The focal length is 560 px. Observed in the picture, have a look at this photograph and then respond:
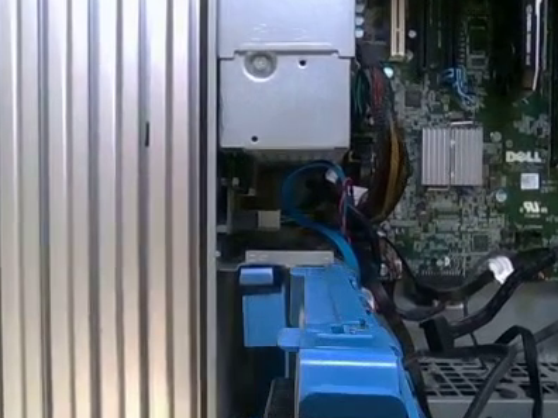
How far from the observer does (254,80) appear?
0.268 m

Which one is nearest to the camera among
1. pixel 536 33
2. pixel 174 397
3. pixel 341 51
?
pixel 341 51

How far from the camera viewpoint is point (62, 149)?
0.442 metres

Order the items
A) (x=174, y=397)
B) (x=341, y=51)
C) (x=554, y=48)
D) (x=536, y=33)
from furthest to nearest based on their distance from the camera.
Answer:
1. (x=174, y=397)
2. (x=554, y=48)
3. (x=536, y=33)
4. (x=341, y=51)

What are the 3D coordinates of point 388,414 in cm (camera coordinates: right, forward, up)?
(2.1, 10.6, -4.0)

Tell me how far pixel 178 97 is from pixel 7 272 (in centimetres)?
19.4

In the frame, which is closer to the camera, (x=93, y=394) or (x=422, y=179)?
(x=422, y=179)

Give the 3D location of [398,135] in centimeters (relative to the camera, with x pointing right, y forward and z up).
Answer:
(7.1, 33.1, 4.3)

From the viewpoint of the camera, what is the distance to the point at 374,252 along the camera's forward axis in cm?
34.1

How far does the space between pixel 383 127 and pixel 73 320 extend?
0.287 metres

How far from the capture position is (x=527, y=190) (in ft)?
1.329

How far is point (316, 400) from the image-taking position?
0.347ft

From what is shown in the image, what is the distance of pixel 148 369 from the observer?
0.441 meters

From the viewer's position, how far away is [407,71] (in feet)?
1.334

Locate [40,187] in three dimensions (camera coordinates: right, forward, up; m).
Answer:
(-0.189, 0.444, 0.017)

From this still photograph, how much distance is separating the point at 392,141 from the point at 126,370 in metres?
0.277

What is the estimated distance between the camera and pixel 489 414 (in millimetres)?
329

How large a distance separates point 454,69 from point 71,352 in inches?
14.30

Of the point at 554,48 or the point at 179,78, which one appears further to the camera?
the point at 179,78

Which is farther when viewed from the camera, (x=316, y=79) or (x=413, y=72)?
(x=413, y=72)

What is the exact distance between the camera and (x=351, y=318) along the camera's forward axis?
0.498ft

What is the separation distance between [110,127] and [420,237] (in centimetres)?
25.4

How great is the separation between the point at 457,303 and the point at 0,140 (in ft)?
1.222
